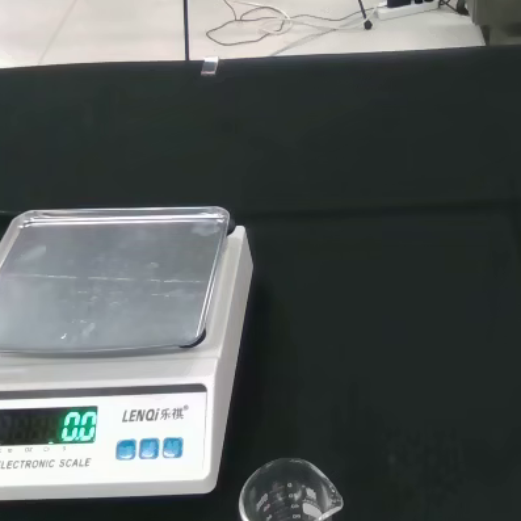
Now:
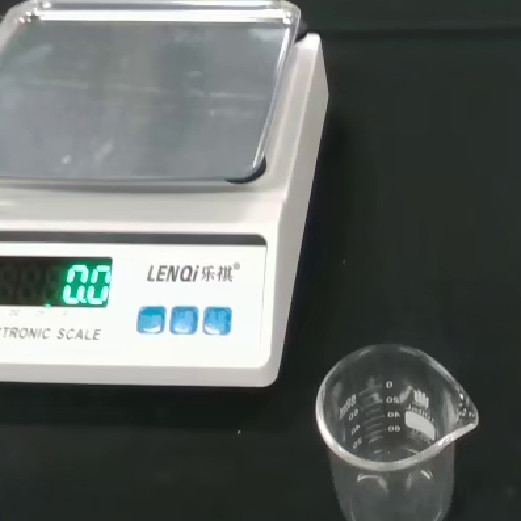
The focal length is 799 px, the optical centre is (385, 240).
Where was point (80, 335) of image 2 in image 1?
[76, 463]
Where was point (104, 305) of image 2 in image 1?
[92, 440]
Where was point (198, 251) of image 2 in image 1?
[158, 398]
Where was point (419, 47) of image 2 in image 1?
[321, 223]
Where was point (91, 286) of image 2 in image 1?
[82, 427]
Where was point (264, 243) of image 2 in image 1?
[205, 389]
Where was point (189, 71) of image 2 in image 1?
[149, 263]
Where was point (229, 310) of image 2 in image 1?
[181, 439]
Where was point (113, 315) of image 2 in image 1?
[98, 448]
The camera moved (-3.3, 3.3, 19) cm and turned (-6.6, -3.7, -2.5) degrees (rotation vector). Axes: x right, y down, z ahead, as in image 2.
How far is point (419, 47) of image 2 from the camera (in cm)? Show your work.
Same point in image 1: (321, 223)
Lens distortion: small
Corrected for the turn = (321, 223) rotated by (6.6, 3.7, 2.5) degrees = (375, 129)
Disparity in y = 129 - 47 = 82 px
Pixels from centre = 129 - 240 = -111 px
Depth = (focal length · move down - pixels from centre · move ahead) / disparity = (799 · 3.3 - (-111) · 19) / 82 = (2636.7 - (-2109)) / 82 = 4745.7 / 82 = 57.9 cm
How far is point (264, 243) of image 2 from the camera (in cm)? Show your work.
Same point in image 1: (205, 389)
Lens distortion: small
Corrected for the turn = (205, 389) rotated by (6.6, 3.7, 2.5) degrees = (257, 287)
Disparity in y = 287 - 243 = 44 px
Pixels from centre = 287 - 240 = 47 px
Depth = (focal length · move down - pixels from centre · move ahead) / disparity = (799 · 3.3 - 47 · 19) / 44 = (2636.7 - 893) / 44 = 1743.7 / 44 = 39.6 cm
